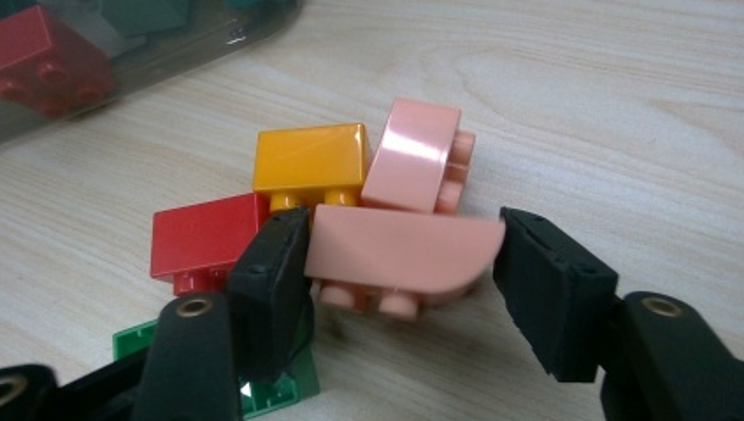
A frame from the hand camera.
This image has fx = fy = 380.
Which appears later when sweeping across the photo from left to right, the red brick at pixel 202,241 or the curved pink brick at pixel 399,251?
the curved pink brick
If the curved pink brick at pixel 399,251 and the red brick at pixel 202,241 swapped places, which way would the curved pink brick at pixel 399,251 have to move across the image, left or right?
left
